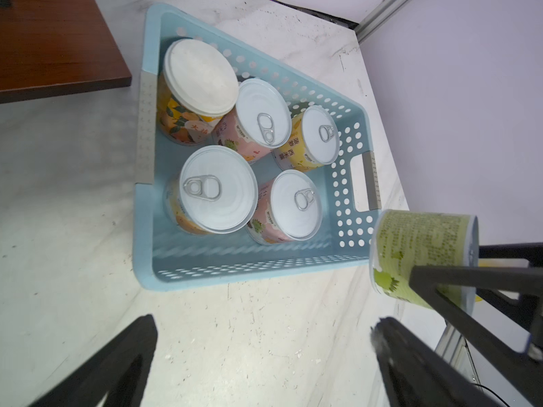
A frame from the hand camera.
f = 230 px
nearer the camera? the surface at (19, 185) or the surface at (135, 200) The surface at (135, 200)
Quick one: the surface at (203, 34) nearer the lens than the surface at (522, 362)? No
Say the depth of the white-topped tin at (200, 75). 19.6 cm
